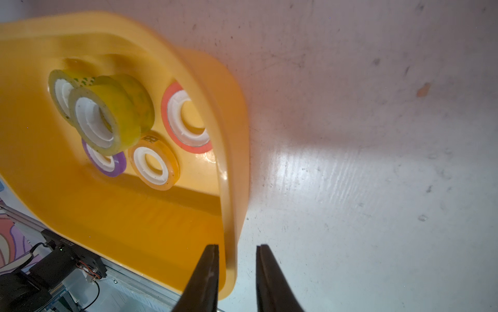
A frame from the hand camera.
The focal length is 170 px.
- Which way should you move, and how far in each direction, so you point directly at the yellowish roll near (108, 104)?
- Left by 98mm, up by 63mm
- Lateral shift needed to align the end effector with the purple tape roll near (113, 168)?
- Left by 147mm
- In the approach direction, what's the distance between the fingertips and the yellowish roll near (108, 104)?
- 65mm
- what depth is the purple tape roll near (113, 168) at
- 197mm
